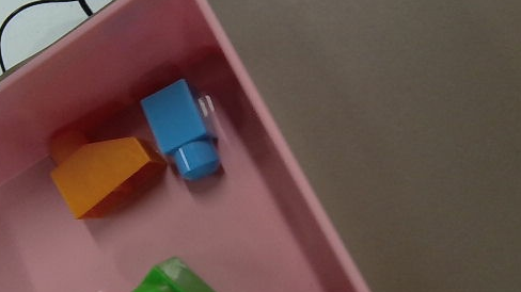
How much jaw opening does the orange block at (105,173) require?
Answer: about 6.5 cm
